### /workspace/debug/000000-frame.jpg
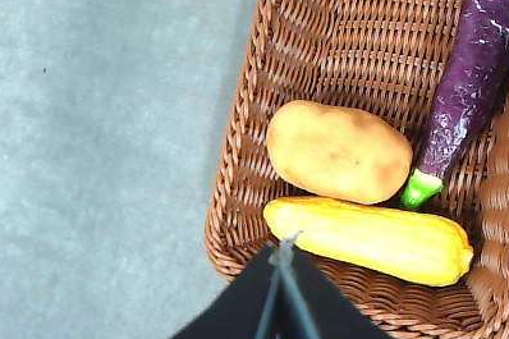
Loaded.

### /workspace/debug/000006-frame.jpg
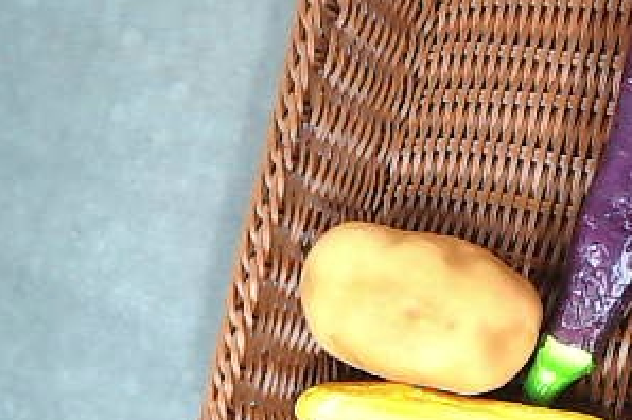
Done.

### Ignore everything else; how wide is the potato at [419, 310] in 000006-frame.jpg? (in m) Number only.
0.055

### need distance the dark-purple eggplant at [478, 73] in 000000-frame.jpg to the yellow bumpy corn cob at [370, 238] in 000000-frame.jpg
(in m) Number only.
0.117

